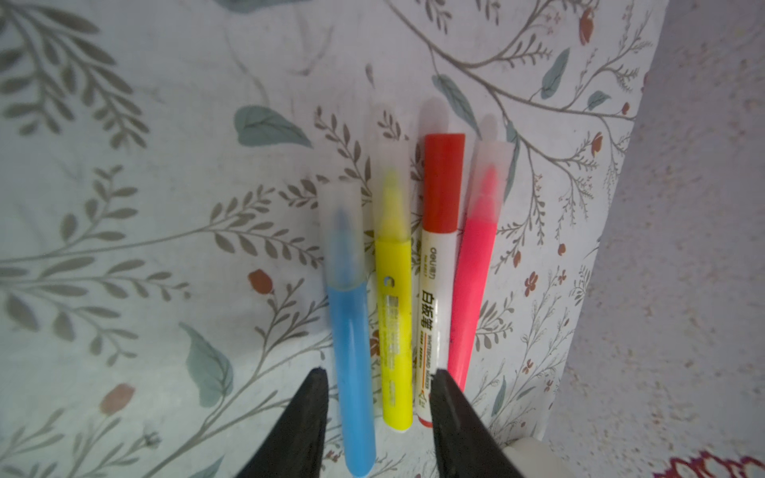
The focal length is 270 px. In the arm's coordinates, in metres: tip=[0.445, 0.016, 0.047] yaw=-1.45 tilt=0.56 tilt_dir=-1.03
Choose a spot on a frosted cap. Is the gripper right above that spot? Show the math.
Frosted cap: pixel (341, 210)
Where the gripper would land: (357, 357)
Gap right in the picture ≈ -0.003 m
Gap up in the picture ≈ 0.056 m
Picture right, in the arm's axes = (cos(yaw), sin(yaw)) = (cos(-1.45), sin(-1.45)) = (0.121, -0.993)
Picture up, in the arm's axes = (-sin(yaw), cos(yaw)) = (0.993, 0.121)
Move = gap right × picture right + gap up × picture up = -0.003 × (0.121, -0.993) + 0.056 × (0.993, 0.121) = (0.055, 0.010) m
Target = tip + move = (0.445, 0.016) + (0.055, 0.010) = (0.500, 0.026) m
Length of the move = √(0.055² + 0.010²) = 0.056 m
Lined up (within 0.02 m)? 0.056 ≥ 0.02, so no
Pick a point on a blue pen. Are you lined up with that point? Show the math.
Blue pen: pixel (344, 271)
Where the gripper would land: (357, 357)
Gap right in the picture ≈ -0.004 m
Gap up in the picture ≈ 0.035 m
Picture right, in the arm's axes = (cos(yaw), sin(yaw)) = (cos(-1.45), sin(-1.45)) = (0.121, -0.993)
Picture up, in the arm's axes = (-sin(yaw), cos(yaw)) = (0.993, 0.121)
Move = gap right × picture right + gap up × picture up = -0.004 × (0.121, -0.993) + 0.035 × (0.993, 0.121) = (0.034, 0.008) m
Target = tip + move = (0.445, 0.016) + (0.034, 0.008) = (0.479, 0.024) m
Length of the move = √(0.034² + 0.008²) = 0.035 m
Lined up (within 0.02 m)? 0.035 ≥ 0.02, so no
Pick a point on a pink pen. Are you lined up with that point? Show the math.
Pink pen: pixel (492, 153)
Where the gripper would land: (357, 357)
Gap right in the picture ≈ 0.074 m
Gap up in the picture ≈ 0.075 m
Picture right, in the arm's axes = (cos(yaw), sin(yaw)) = (cos(-1.45), sin(-1.45)) = (0.121, -0.993)
Picture up, in the arm's axes = (-sin(yaw), cos(yaw)) = (0.993, 0.121)
Move = gap right × picture right + gap up × picture up = 0.074 × (0.121, -0.993) + 0.075 × (0.993, 0.121) = (0.083, -0.064) m
Target = tip + move = (0.445, 0.016) + (0.083, -0.064) = (0.528, -0.048) m
Length of the move = √(0.083² + (-0.064)²) = 0.105 m
Lined up (within 0.02 m)? 0.105 ≥ 0.02, so no
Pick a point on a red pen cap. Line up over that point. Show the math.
Red pen cap: pixel (444, 146)
Where the gripper would land: (357, 357)
Gap right in the picture ≈ 0.039 m
Gap up in the picture ≈ 0.077 m
Picture right, in the arm's axes = (cos(yaw), sin(yaw)) = (cos(-1.45), sin(-1.45)) = (0.121, -0.993)
Picture up, in the arm's axes = (-sin(yaw), cos(yaw)) = (0.993, 0.121)
Move = gap right × picture right + gap up × picture up = 0.039 × (0.121, -0.993) + 0.077 × (0.993, 0.121) = (0.081, -0.029) m
Target = tip + move = (0.445, 0.016) + (0.081, -0.029) = (0.526, -0.013) m
Length of the move = √(0.081² + (-0.029)²) = 0.086 m
Lined up already (within 0.02 m)? 0.086 ≥ 0.02, so no
